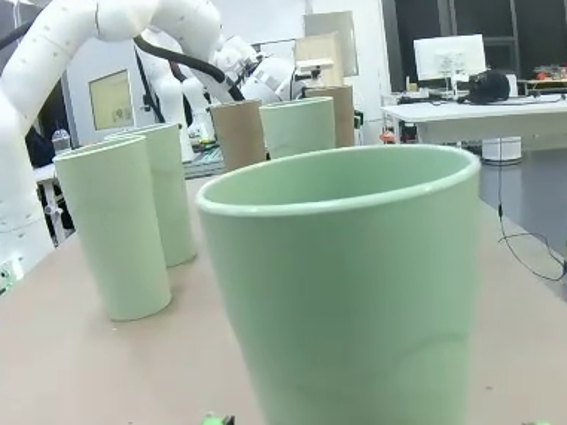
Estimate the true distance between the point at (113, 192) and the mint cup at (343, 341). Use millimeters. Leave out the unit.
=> 353
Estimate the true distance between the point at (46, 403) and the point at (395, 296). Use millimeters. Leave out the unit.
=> 331
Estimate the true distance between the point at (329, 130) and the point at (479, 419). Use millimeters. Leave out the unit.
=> 402
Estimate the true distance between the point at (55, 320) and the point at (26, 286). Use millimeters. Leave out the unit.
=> 172
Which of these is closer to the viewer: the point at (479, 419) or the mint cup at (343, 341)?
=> mint cup at (343, 341)
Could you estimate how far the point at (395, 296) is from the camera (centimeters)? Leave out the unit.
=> 13.3
